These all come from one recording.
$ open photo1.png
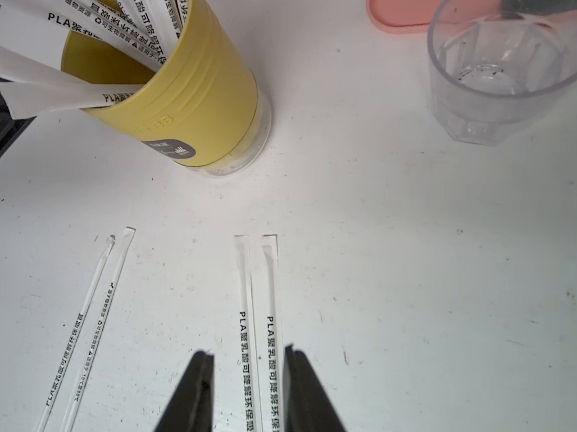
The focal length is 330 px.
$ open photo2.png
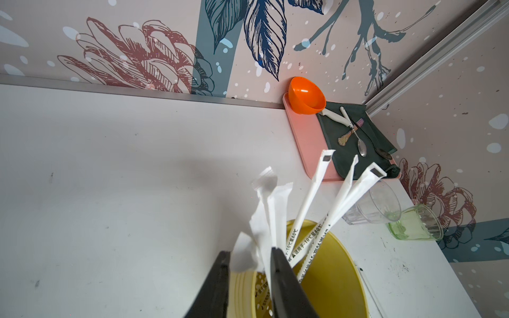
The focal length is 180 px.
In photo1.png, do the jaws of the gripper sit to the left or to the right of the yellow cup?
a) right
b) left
a
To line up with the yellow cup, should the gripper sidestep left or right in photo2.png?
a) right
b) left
a
